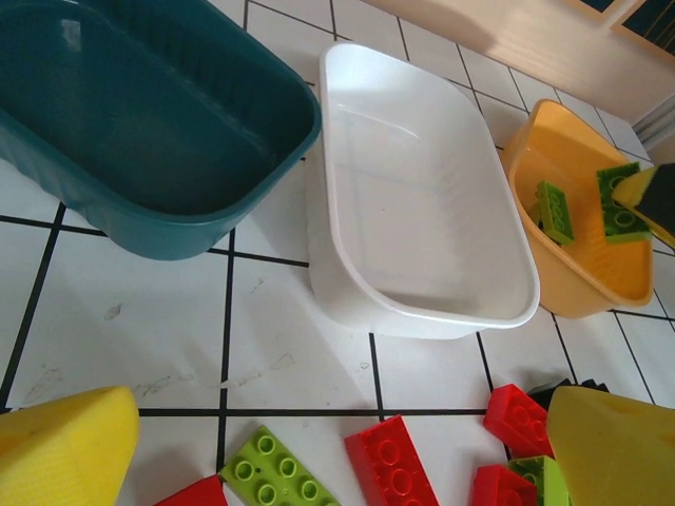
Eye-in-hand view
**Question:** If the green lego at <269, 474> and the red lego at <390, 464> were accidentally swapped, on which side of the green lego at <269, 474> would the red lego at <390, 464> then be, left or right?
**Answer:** left

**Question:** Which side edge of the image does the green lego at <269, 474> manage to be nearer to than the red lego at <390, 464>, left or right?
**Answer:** left

